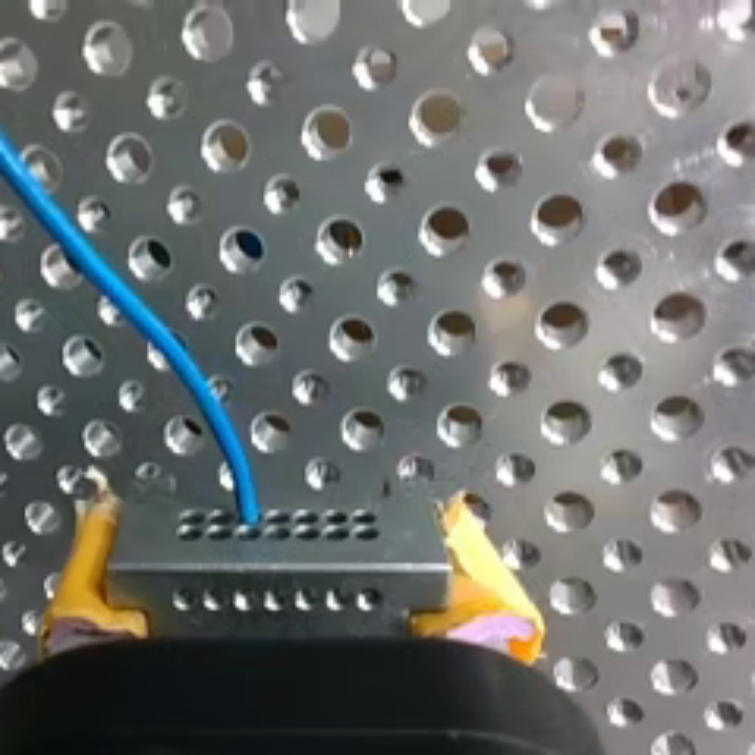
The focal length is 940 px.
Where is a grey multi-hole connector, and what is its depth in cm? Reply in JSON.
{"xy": [319, 574], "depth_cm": 11.2}
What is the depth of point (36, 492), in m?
0.226
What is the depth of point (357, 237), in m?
0.187
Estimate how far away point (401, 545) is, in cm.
11.5
